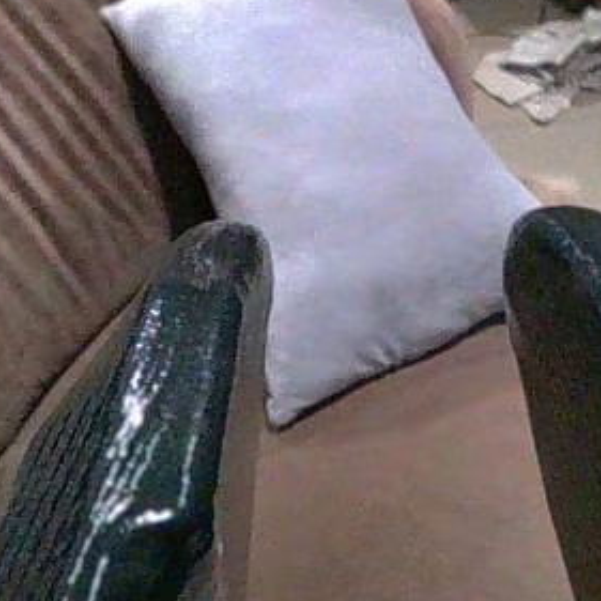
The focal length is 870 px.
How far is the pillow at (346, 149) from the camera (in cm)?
72.9
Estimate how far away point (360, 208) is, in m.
0.66
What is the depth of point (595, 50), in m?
1.75
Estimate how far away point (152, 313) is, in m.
0.07
